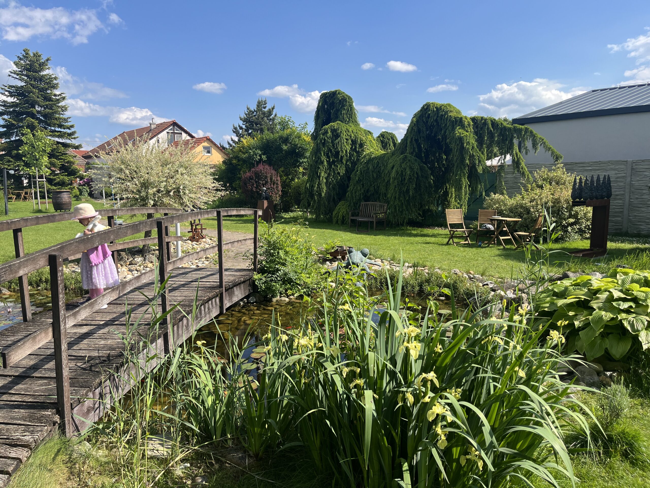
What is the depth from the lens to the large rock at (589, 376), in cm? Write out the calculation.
Edges: (575, 368), (600, 387)
Real size across the line of sight: about 23.3 cm
Apparent size = sqrt((600 - 575)^2 + (387 - 368)^2) = 31 px
Focal length: about 410 px
Distance = focal length * real size / apparent size = 410 * 23.3 / 31 = 308.2 cm
